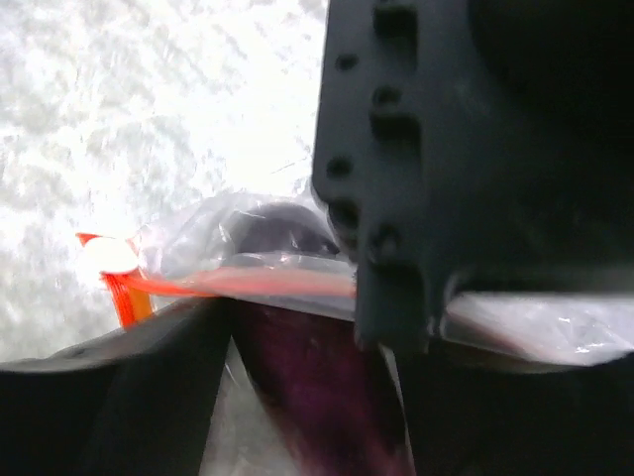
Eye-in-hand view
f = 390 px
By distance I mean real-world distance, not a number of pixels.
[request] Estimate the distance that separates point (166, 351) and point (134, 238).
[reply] 0.078 m
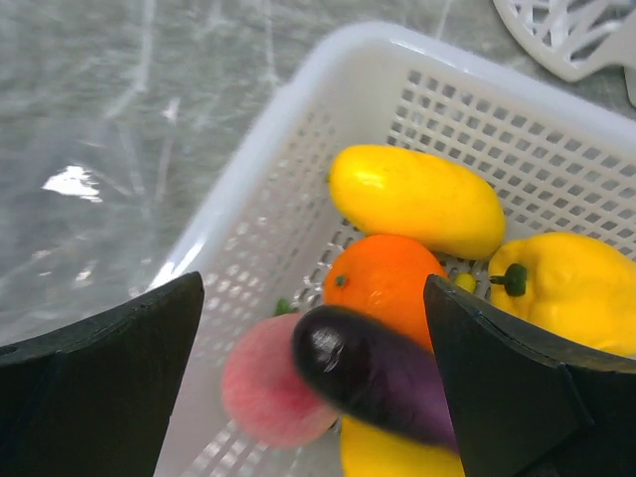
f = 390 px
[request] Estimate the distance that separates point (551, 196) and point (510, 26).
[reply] 0.164 m
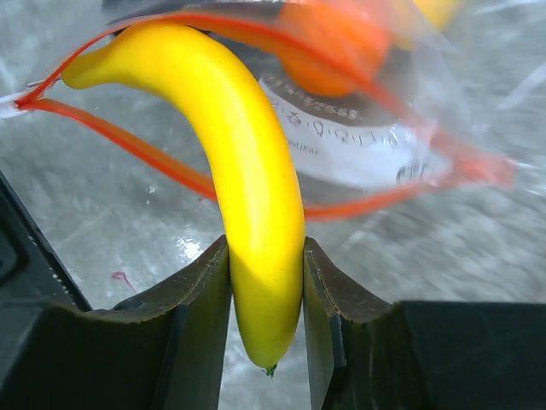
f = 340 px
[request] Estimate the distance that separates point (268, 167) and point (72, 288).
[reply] 0.215 m
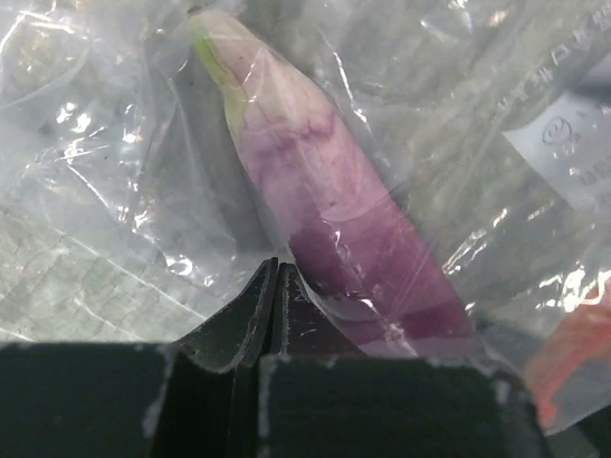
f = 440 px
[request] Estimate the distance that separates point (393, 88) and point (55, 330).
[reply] 0.148 m
